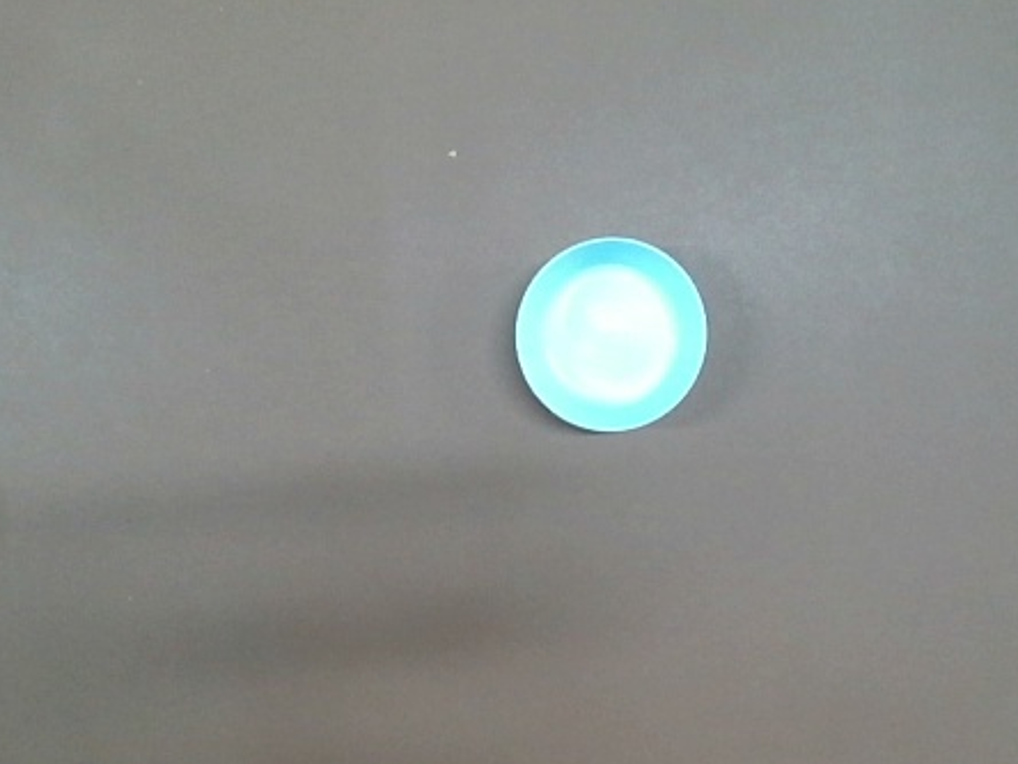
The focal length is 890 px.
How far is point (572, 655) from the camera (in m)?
0.642
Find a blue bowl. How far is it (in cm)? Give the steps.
Position in the image: (613, 320)
Opposite edges: (611, 237), (611, 430)
Size in the image = 430 − 237 = 193 px
Real size ≈ 12.4 cm
Depth = focal length × real size ÷ size in the image = 890 × 12.4 ÷ 193 = 57.2 cm
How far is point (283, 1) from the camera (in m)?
0.564
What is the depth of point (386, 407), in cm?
61.2
